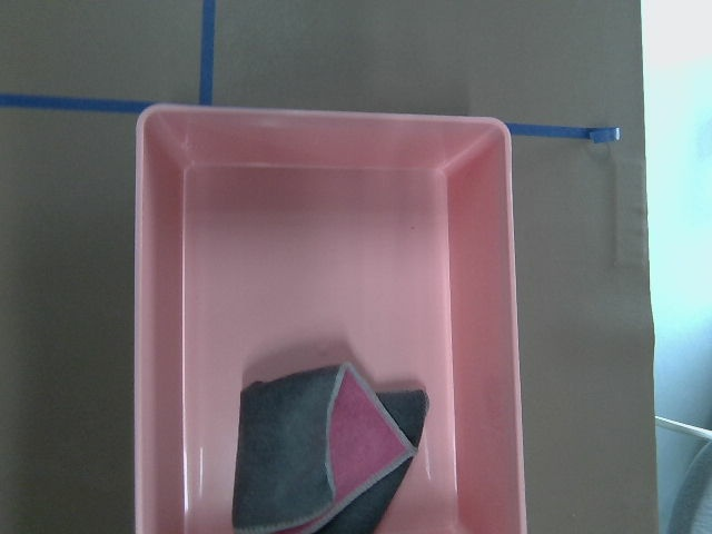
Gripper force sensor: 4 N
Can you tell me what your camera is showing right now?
A folded dark grey and pink cloth lies in a pink tray on a brownish-grey surface marked with blue tape.
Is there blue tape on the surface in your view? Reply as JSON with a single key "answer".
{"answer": "yes"}
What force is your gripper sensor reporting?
My gripper force sensor reads 4 N.
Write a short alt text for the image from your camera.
A folded two-tone cloth inside a pink plastic tray, seen from above.
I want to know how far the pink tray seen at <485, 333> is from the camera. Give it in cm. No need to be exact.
38cm
